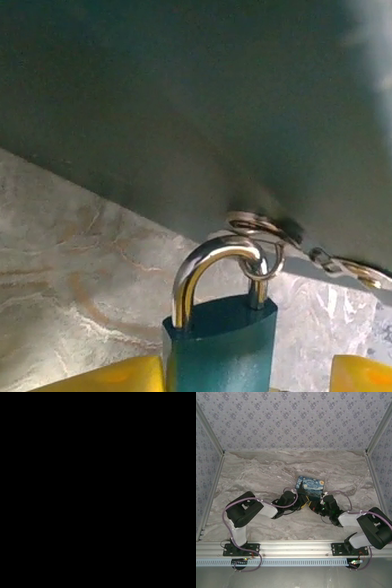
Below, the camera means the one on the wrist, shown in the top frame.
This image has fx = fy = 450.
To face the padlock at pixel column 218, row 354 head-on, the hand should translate 0.2 in left and 0.3 in up.
